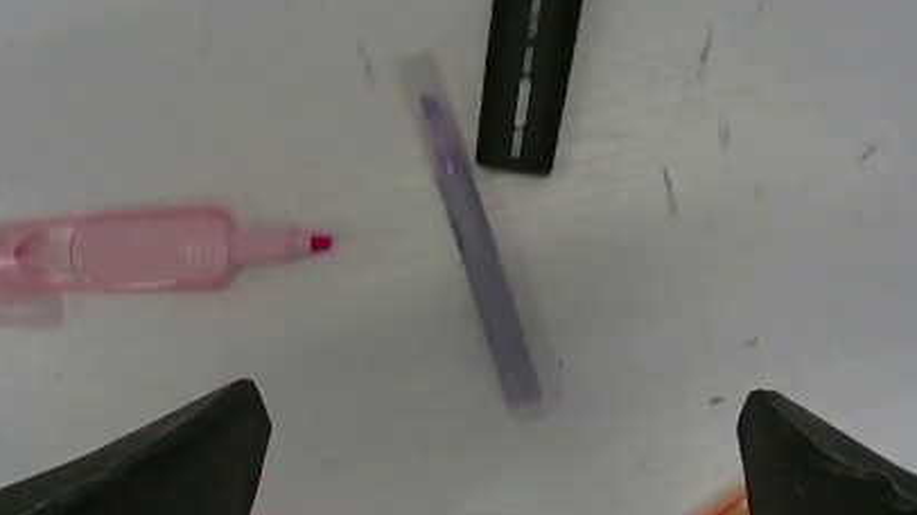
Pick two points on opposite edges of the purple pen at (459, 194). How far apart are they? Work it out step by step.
True size: about 11.8 cm
Opposite edges: (414, 57), (529, 407)
Size in the image = sqrt((529 - 414)^2 + (407 - 57)^2) = 368 px
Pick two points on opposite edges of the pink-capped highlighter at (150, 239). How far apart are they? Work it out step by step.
True size: about 2.6 cm
Opposite edges: (148, 208), (154, 289)
Size in the image = sqrt((154 - 148)^2 + (289 - 208)^2) = 81 px
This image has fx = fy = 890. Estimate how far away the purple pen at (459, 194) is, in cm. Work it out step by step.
Distance = focal length * true size / size in the image = 890 * 11.8 / 368 = 28.5 cm
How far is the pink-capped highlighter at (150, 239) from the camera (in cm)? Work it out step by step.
Distance = focal length * true size / size in the image = 890 * 2.6 / 81 = 28.6 cm
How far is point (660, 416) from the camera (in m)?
0.290
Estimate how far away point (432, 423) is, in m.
0.292
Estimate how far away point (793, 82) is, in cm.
27.9
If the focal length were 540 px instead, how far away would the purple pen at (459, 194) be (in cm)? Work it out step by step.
Distance = focal length * true size / size in the image = 540 * 11.8 / 368 = 17.3 cm
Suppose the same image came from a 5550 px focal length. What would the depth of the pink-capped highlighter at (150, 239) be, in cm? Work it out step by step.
Distance = focal length * true size / size in the image = 5550 * 2.6 / 81 = 178.1 cm
